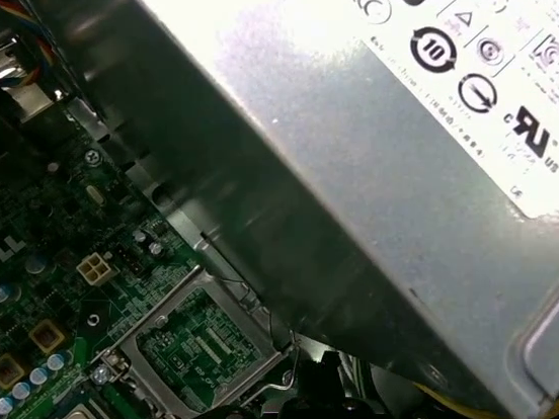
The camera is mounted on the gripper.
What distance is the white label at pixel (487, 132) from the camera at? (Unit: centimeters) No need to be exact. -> 5 cm
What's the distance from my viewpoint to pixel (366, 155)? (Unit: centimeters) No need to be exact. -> 5 cm
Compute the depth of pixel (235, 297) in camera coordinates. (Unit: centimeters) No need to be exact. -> 18 cm
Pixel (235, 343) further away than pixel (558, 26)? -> Yes
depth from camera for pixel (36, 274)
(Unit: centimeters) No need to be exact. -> 17 cm
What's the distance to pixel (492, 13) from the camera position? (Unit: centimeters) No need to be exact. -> 6 cm
